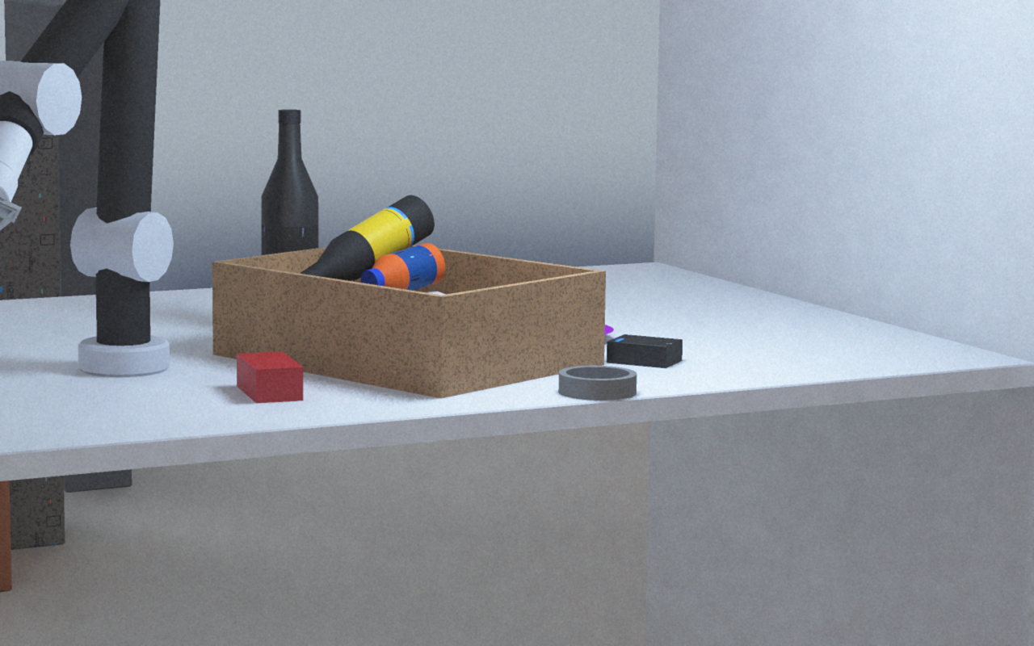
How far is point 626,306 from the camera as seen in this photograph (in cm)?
340.0

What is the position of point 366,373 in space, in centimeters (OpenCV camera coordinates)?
(-18.1, 6.1, 279.3)

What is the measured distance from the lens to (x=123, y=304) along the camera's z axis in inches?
111.24

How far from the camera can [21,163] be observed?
2.671 m

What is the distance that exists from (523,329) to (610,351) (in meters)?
0.178

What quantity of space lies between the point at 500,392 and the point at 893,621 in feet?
2.805

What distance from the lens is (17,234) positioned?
4639 mm

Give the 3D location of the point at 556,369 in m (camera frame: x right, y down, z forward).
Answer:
(0.049, 0.057, 2.868)

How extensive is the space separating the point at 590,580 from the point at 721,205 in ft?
3.784

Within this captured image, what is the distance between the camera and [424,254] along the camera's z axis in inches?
117.04

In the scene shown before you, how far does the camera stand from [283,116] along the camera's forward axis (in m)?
3.070

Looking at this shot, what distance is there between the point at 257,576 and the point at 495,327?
1.925 metres

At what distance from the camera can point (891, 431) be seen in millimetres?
3286

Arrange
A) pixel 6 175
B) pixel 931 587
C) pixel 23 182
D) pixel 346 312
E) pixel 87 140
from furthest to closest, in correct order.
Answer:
pixel 87 140 → pixel 23 182 → pixel 931 587 → pixel 346 312 → pixel 6 175

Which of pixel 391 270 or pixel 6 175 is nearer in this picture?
pixel 6 175

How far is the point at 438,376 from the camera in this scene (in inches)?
106.86

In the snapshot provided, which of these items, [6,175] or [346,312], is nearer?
[6,175]
